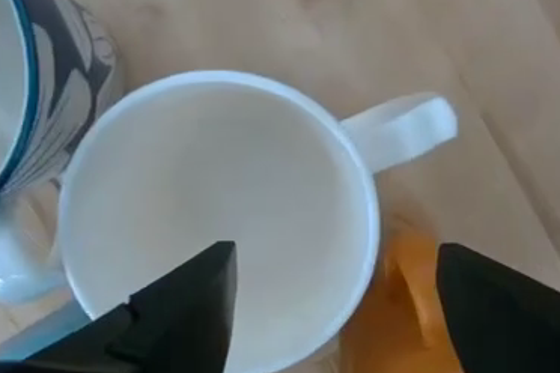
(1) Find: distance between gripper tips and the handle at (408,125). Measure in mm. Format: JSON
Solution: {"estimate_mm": 51}
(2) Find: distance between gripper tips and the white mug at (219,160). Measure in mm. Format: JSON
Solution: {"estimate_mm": 52}
